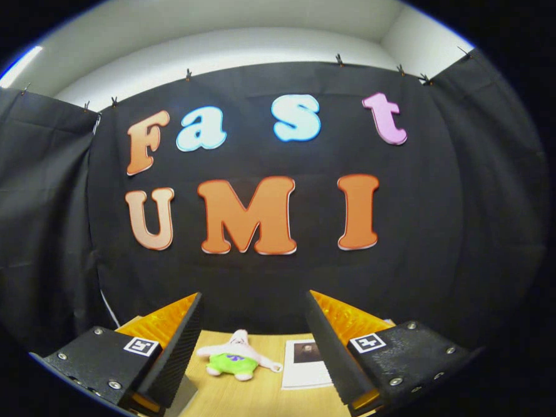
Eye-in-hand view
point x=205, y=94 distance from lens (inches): 31.1
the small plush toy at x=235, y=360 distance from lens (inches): 15.8
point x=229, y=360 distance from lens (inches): 15.6
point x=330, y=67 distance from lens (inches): 29.3
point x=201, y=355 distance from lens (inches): 16.3
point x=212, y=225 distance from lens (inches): 30.6
